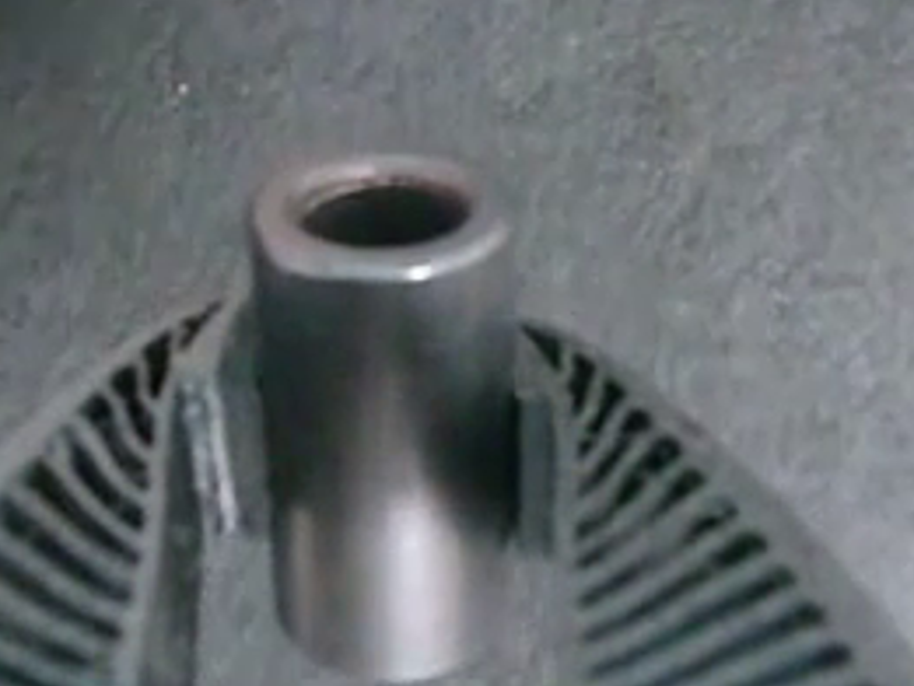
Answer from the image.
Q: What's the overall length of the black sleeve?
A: 43mm
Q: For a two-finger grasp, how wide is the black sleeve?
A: 20mm
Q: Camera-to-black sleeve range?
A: 119mm
